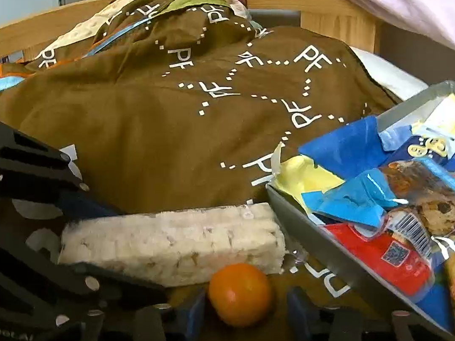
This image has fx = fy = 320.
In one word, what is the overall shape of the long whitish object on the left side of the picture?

Rectangular

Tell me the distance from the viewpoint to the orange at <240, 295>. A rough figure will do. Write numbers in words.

six inches

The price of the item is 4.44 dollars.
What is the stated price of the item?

4.44 dollars

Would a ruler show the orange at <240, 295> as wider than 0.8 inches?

yes

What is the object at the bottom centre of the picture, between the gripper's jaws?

A small orange fruit

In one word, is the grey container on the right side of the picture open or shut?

Open

